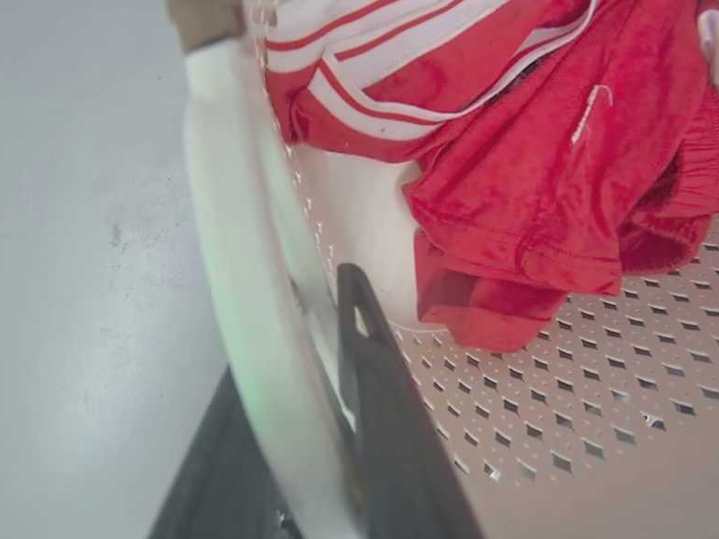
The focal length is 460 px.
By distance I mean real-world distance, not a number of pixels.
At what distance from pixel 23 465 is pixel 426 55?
0.497m

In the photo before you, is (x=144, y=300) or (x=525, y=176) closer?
(x=525, y=176)

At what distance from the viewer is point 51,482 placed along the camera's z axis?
15.95 inches

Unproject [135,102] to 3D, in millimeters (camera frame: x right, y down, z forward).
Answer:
(-176, -132, 340)

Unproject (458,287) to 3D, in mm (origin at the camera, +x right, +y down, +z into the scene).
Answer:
(54, 10, 255)

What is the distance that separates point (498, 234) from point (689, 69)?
122 millimetres

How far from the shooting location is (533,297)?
10.04 inches

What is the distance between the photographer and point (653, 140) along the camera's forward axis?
0.232 metres

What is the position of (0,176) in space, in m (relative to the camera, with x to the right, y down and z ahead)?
(-0.288, -0.075, 0.337)

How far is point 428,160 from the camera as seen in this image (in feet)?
0.829

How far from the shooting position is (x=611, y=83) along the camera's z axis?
0.233 m

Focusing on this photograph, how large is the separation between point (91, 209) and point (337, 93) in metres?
0.259

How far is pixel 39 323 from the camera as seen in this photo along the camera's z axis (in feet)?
1.263

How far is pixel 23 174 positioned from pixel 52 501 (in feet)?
0.980

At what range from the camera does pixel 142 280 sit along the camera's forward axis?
15.16 inches

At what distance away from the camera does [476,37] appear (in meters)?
0.226

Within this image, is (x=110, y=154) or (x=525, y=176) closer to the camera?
(x=525, y=176)

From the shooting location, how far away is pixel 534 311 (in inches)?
9.95

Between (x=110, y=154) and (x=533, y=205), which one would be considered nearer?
(x=533, y=205)

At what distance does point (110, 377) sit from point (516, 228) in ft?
1.224

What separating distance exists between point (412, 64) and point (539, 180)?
0.292ft
